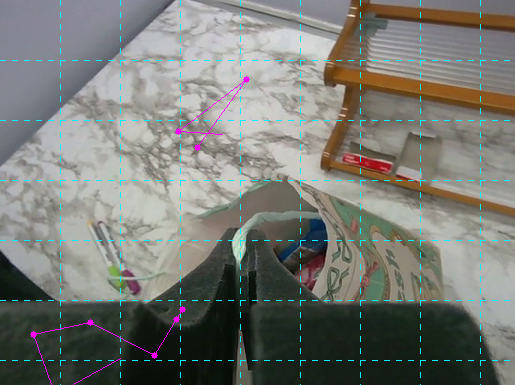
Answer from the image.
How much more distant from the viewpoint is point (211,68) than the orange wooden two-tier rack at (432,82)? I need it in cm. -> 33.5
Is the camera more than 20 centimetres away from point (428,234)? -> yep
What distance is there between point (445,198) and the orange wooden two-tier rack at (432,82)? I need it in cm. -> 17.3
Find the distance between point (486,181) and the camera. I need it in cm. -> 50.7
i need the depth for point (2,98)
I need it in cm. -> 73.2
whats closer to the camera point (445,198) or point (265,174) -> point (445,198)
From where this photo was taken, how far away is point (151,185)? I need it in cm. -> 63.6
